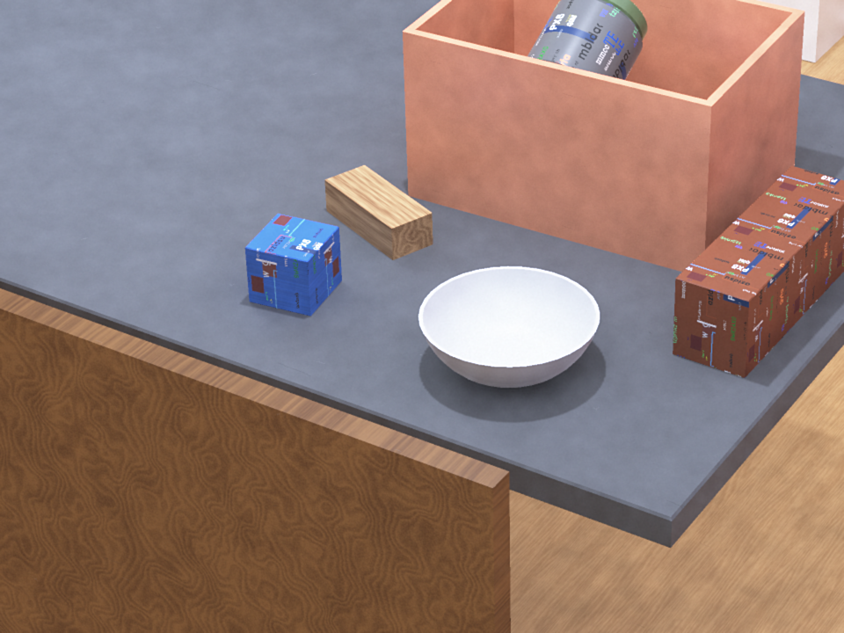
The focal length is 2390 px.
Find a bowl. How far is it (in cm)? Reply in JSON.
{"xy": [509, 324], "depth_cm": 201.8}
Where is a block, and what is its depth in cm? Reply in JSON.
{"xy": [379, 212], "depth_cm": 212.9}
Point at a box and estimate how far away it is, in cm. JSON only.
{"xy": [761, 273], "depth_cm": 194.8}
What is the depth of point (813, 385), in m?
3.06
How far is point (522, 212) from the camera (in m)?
2.15
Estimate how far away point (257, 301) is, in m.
2.07
